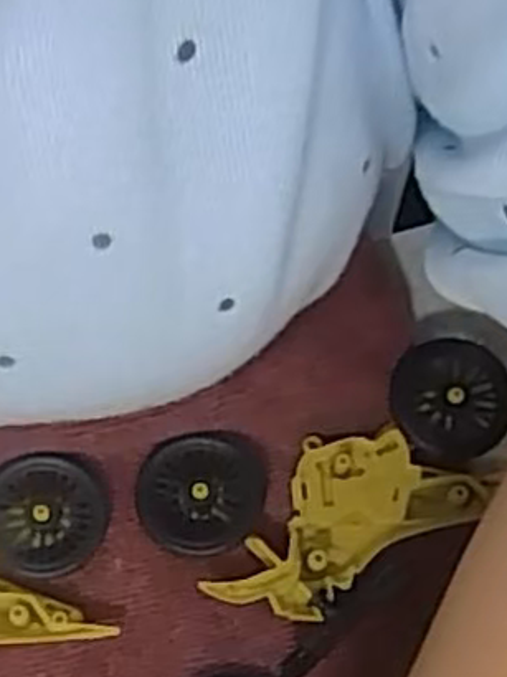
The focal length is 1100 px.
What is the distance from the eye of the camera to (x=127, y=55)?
229 millimetres

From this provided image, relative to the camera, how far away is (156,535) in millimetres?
326

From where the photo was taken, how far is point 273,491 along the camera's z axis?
13.20 inches

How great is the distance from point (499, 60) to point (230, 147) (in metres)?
0.06

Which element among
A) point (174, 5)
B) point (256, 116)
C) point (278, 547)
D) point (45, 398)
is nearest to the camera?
point (174, 5)

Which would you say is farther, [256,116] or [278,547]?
[278,547]

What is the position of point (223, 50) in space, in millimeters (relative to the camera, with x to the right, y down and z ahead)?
(-6, -58, 237)

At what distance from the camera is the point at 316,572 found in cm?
32.7

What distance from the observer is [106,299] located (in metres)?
0.27

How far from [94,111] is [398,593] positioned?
17.2 centimetres

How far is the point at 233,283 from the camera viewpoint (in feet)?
0.93

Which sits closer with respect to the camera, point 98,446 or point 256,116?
point 256,116

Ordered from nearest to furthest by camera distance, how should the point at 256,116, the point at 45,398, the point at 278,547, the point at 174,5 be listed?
the point at 174,5 < the point at 256,116 < the point at 45,398 < the point at 278,547

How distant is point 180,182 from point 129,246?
0.064 feet

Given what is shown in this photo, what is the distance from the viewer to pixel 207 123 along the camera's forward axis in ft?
0.81

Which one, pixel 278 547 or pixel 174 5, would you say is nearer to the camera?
pixel 174 5

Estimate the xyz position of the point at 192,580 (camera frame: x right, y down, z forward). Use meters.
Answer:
(-0.019, 0.074, 0.329)

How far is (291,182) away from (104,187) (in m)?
0.05

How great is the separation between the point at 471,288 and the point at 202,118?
3.02 inches

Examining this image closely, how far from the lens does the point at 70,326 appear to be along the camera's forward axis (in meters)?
0.27

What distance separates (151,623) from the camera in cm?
32.5

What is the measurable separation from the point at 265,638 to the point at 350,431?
0.07m

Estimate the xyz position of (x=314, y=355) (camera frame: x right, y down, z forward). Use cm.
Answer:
(1.8, 0.6, 33.9)
